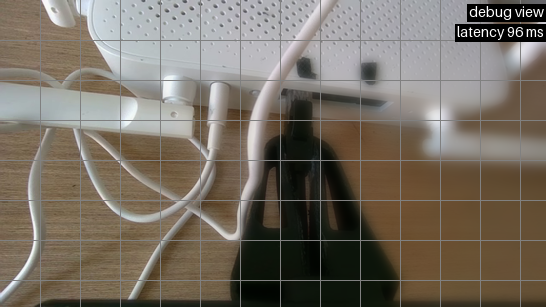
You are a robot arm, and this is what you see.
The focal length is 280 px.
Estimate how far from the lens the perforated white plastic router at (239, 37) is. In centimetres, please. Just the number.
14.4
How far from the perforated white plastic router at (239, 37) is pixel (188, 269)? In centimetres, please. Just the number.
12.6
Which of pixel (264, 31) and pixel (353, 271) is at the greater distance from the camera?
pixel (264, 31)
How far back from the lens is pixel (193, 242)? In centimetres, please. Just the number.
15.1
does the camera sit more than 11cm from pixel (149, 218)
Yes
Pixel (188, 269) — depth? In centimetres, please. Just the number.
14.7
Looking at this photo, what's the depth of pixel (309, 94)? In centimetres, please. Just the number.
15.6
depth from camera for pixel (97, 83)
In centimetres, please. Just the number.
16.3
